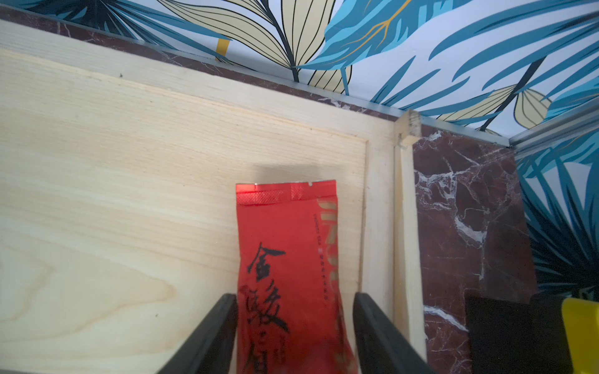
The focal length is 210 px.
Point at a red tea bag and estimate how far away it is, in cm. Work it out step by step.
Pixel: (292, 338)
Endpoints: (238, 277), (338, 277)
Size in the image = 338 - 238 = 100 px
Actual size ≈ 4.5 cm
Distance from the camera = focal length × actual size / size in the image = 210 × 4.5 / 100 = 9.4 cm
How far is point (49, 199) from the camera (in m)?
0.11
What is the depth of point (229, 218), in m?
0.12
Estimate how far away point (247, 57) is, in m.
0.41
